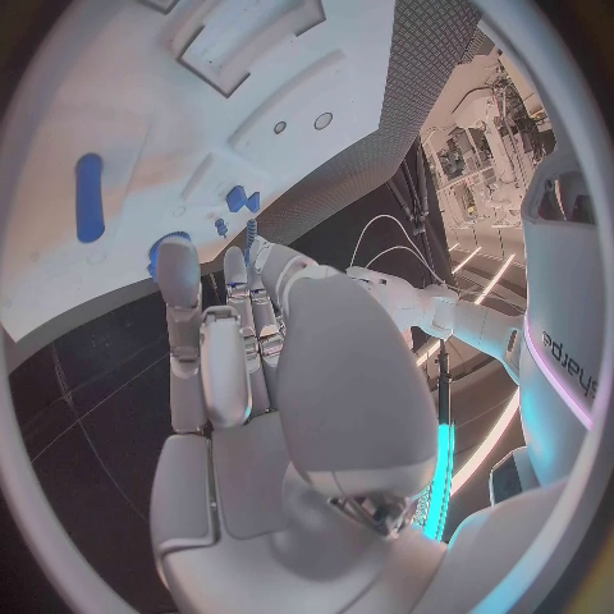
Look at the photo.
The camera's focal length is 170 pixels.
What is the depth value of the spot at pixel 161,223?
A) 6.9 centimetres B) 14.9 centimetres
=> B
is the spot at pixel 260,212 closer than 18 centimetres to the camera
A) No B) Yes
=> A
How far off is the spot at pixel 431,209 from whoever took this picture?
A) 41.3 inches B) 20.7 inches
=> A
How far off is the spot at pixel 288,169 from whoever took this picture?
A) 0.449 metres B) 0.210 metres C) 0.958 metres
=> B
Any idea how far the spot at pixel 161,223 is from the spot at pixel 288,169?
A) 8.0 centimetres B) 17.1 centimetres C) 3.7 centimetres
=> B
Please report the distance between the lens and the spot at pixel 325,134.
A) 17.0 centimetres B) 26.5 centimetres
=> A
